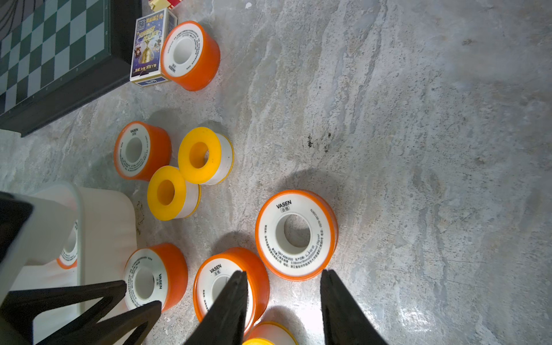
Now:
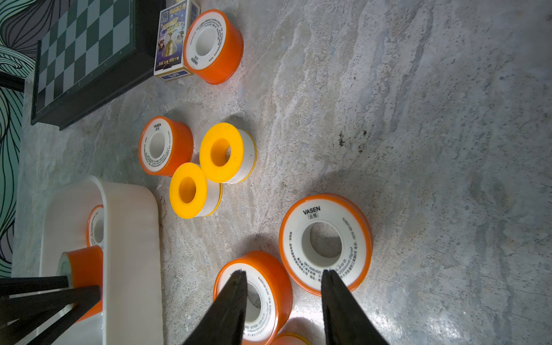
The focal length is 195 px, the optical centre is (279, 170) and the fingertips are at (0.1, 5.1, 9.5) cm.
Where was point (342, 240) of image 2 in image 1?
[310, 228]
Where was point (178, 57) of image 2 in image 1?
[155, 65]
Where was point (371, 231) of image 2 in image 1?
[337, 220]
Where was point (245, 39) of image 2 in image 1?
[222, 49]
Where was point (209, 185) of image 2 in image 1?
[188, 187]
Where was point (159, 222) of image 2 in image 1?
[137, 227]
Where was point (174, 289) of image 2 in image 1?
[151, 294]
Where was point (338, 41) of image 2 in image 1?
[305, 55]
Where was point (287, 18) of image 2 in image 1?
[260, 32]
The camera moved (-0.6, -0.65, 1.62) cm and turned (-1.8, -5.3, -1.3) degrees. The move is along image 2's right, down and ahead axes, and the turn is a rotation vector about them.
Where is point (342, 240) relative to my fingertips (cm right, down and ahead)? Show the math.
Match in image 1: (310, 228)
Lens distortion: small, but non-square pixels can throw off triangulation
Depth by eye ≈ 13.6 cm
Right of the camera ≈ 4.4 cm
Down from the camera ≈ 4.5 cm
Offset = (right, down, depth) − fingertips = (4.4, 4.5, 13.6) − (0.1, 5.1, 9.5) = (4.3, -0.6, 4.1) cm
Between the fingers? no
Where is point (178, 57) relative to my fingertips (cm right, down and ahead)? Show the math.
Match in image 1: (155, 65)
Lens distortion: small
With the camera's turn undone = (155, 65) rotated by (1.8, 5.3, 1.3) degrees = (179, 60)
Shift in y = 60 − 57 = 3 px, too small to triangulate
Depth by eye ≈ 24.3 cm
Right of the camera ≈ -12.8 cm
Down from the camera ≈ -13.2 cm
Offset = (right, down, depth) − fingertips = (-12.8, -13.2, 24.3) − (0.1, 5.1, 9.5) = (-12.9, -18.3, 14.8) cm
Between the fingers? no
